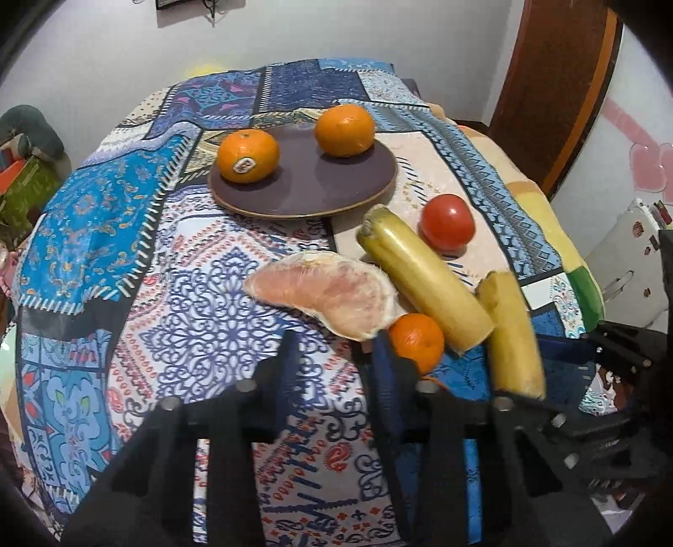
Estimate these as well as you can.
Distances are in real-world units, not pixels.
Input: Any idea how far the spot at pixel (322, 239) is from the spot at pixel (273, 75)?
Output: Approximately 49.6cm.
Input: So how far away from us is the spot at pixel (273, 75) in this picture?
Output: Approximately 44.6cm.
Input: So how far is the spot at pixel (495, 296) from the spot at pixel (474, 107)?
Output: Approximately 221.3cm.
